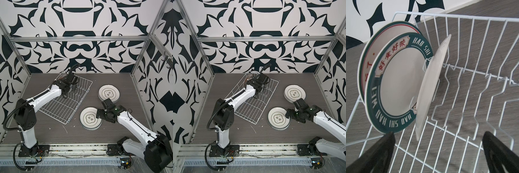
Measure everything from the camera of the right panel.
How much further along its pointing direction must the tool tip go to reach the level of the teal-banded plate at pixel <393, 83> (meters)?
0.085
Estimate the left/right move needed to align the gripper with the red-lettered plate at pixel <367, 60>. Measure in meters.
0.094 left
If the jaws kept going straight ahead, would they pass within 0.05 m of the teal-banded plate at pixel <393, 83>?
no
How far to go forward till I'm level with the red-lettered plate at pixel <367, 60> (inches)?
2.7
